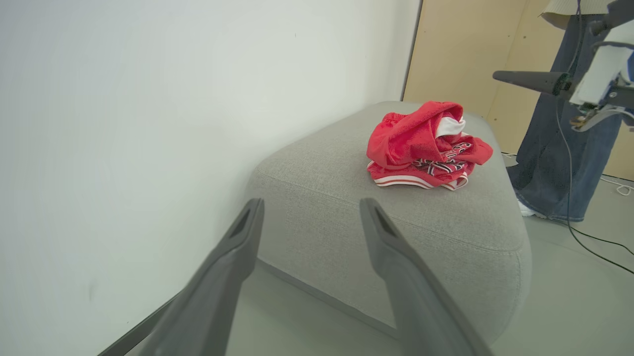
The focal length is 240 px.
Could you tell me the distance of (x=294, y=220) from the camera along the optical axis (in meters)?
0.473

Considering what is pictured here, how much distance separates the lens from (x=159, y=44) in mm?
374

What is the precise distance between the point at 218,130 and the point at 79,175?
0.807ft

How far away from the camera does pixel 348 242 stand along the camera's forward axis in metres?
0.421

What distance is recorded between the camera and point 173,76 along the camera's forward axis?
0.408 m

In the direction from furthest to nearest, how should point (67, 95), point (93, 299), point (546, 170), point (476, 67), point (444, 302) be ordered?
1. point (476, 67)
2. point (546, 170)
3. point (93, 299)
4. point (67, 95)
5. point (444, 302)

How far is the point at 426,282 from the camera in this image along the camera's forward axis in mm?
62

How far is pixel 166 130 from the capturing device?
0.427 m

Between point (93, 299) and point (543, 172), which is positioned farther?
point (543, 172)

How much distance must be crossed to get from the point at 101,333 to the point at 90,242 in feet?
0.656

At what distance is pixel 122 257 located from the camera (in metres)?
0.423

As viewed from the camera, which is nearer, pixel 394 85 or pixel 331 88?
pixel 331 88

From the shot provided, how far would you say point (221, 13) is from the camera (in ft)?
1.448

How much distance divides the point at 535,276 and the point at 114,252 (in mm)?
1056

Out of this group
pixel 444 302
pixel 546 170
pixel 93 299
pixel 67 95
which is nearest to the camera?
pixel 444 302

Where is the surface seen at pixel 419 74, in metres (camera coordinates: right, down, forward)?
(0.679, -0.643, 1.586)

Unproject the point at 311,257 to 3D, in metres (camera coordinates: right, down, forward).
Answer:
(-0.010, 0.170, 0.475)

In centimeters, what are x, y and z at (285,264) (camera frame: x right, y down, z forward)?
(-6.8, 20.5, 53.0)

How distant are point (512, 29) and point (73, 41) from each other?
1830mm

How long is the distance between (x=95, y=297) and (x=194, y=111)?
37.4cm

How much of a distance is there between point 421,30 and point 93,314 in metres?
1.889

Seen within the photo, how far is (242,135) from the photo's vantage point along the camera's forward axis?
58.8 cm

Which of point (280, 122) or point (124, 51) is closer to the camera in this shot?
point (124, 51)
